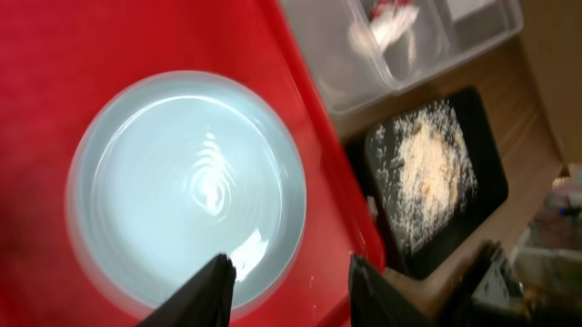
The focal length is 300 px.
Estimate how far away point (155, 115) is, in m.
0.240
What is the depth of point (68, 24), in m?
0.217
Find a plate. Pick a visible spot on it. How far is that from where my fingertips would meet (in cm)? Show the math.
Where the fingertips would meet: at (288, 268), depth ≈ 9.5 cm
Plate: at (186, 191), depth ≈ 24.6 cm
Ahead = object depth − fingertip depth = 24.6 − 9.5 = 15.1 cm
Right of the fingertips ≈ -8.7 cm
Down from the fingertips ≈ -1.2 cm
Total distance = √(ahead² + right² + down²) = √(15.1² + (-8.7)² + (-1.2)²) = 17.5 cm
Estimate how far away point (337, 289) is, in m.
0.314
